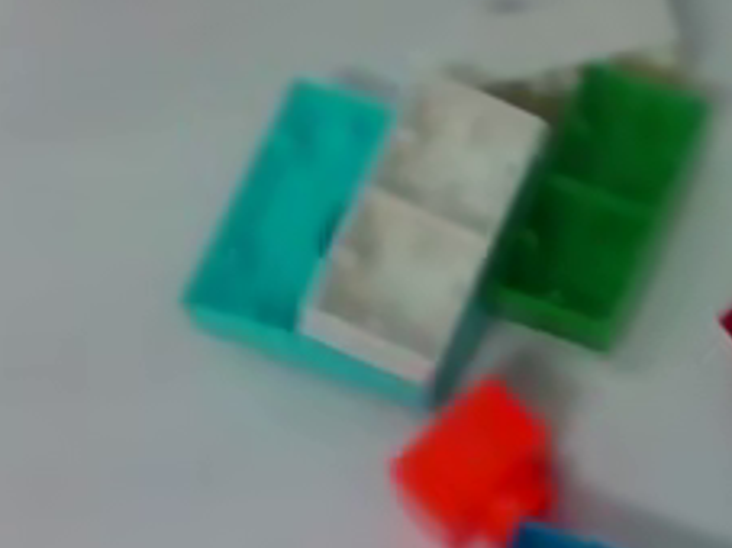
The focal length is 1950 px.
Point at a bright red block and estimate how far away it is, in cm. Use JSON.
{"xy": [472, 478], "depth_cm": 21.1}
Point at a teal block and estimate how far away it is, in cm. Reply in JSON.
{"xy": [249, 285], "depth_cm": 22.3}
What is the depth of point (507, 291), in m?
0.23
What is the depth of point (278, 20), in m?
0.25
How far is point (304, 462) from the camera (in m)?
0.23
